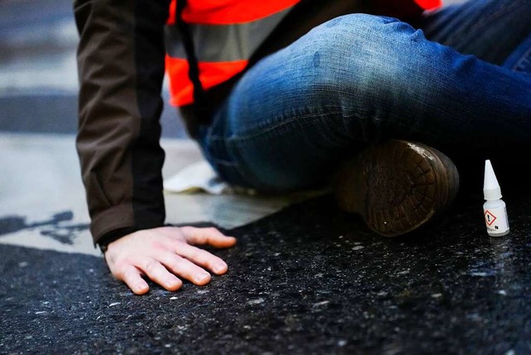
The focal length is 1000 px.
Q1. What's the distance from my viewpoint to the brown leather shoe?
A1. 4.1 ft

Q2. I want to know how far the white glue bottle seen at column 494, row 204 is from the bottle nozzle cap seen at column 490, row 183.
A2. 0.1 ft

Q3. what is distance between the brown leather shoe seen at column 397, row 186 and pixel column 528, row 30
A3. 1.3 ft

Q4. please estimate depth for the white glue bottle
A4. 4.0 ft

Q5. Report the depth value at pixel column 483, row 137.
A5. 4.2 ft

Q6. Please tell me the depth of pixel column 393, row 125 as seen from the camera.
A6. 4.1 ft

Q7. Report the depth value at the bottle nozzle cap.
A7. 4.0 ft

